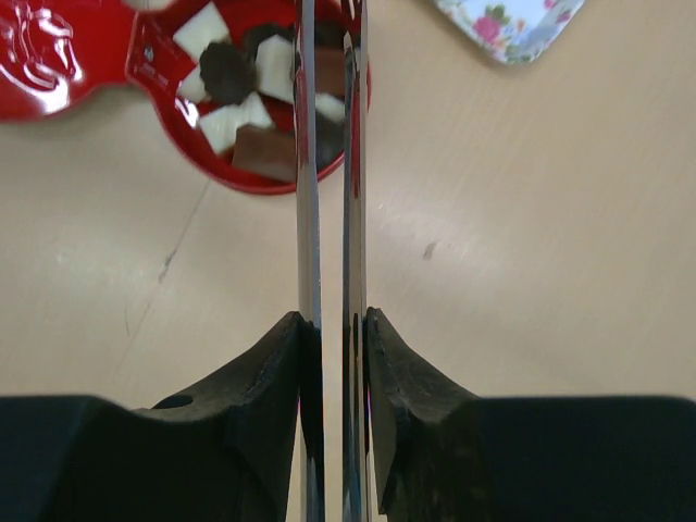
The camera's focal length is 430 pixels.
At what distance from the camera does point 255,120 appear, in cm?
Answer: Close to 21.4 cm.
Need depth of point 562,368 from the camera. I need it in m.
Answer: 0.292 m, roughly.
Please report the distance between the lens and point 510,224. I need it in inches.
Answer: Looks like 10.7 in.
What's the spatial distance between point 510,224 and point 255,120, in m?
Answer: The distance is about 0.167 m.
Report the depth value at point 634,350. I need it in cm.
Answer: Roughly 29.7 cm.
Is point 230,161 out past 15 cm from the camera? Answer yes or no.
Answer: yes
